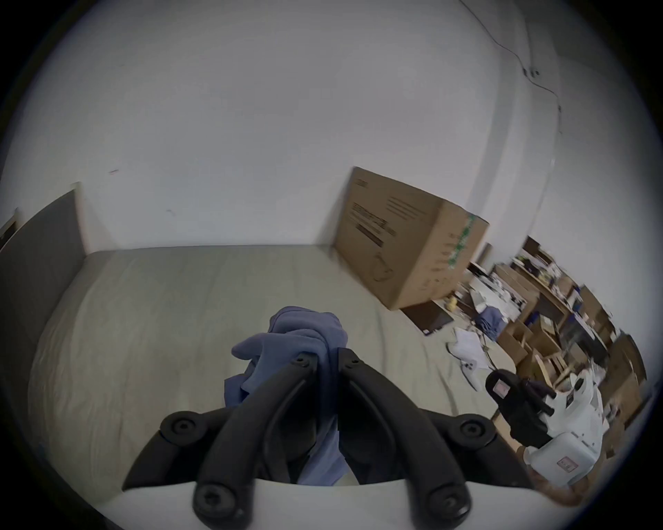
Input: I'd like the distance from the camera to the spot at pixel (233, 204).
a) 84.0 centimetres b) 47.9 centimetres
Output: a)
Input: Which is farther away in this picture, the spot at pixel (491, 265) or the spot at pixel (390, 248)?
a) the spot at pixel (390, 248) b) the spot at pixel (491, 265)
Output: b)
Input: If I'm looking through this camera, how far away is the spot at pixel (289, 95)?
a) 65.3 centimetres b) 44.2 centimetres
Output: a)
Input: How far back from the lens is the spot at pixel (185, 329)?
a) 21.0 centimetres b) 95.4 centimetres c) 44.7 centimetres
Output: c)
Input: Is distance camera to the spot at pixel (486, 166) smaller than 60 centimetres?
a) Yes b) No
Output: b)
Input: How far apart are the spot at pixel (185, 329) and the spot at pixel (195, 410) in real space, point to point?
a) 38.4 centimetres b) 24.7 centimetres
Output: b)
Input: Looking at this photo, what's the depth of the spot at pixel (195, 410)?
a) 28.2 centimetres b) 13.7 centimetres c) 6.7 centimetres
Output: a)
